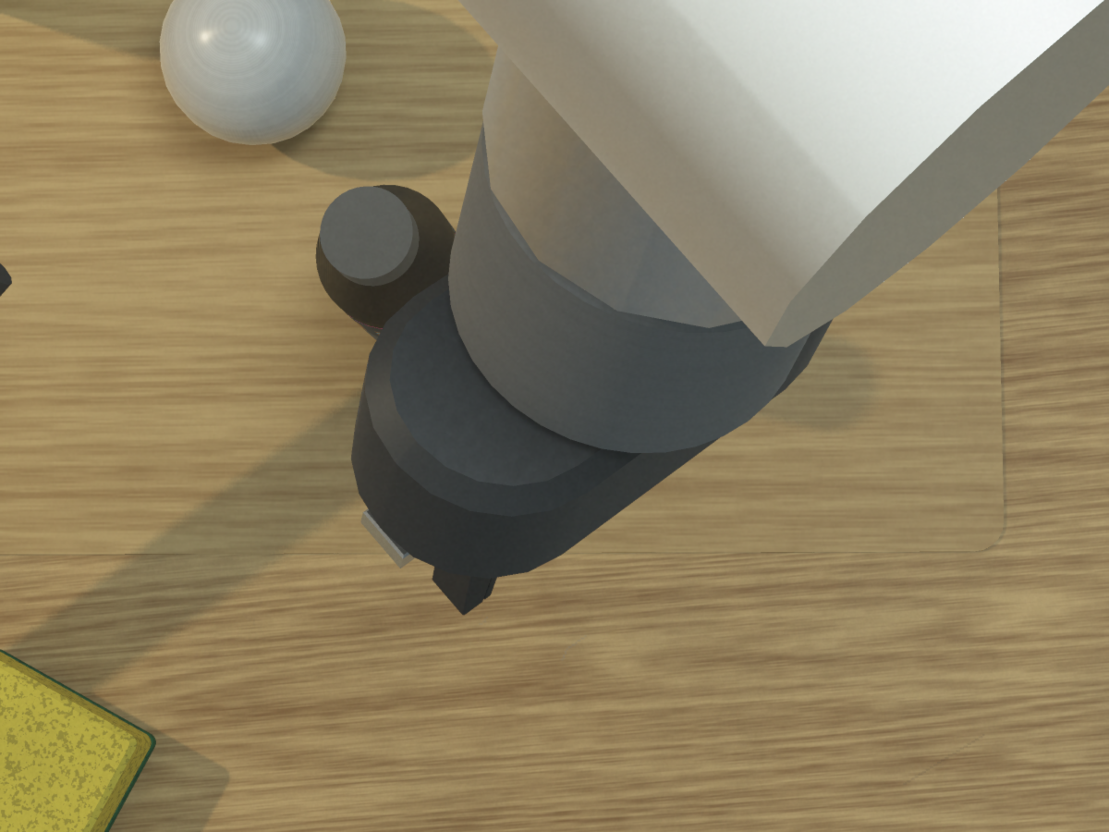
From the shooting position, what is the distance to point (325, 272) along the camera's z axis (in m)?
0.77

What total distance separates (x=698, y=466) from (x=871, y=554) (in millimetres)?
69

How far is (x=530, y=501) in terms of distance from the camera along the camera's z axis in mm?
445

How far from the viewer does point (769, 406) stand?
0.84 m

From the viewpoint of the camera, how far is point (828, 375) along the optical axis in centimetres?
84.5

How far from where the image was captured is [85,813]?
823mm

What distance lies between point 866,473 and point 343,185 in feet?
0.72

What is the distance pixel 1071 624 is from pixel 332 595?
26.5cm

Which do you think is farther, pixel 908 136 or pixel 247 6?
pixel 247 6

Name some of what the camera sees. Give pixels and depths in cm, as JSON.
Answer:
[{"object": "ball", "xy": [252, 65], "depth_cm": 81.3}]

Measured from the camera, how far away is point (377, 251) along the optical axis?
2.443ft

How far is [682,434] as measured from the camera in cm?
44.3

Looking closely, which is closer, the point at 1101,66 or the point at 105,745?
the point at 1101,66

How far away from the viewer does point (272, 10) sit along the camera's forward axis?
81.5cm

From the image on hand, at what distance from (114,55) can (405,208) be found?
0.20 meters

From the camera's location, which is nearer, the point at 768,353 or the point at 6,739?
the point at 768,353

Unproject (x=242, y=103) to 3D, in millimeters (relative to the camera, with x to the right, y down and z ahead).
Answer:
(-109, -109, 820)

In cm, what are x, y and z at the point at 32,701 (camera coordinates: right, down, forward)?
(-18.5, 10.1, 83.0)
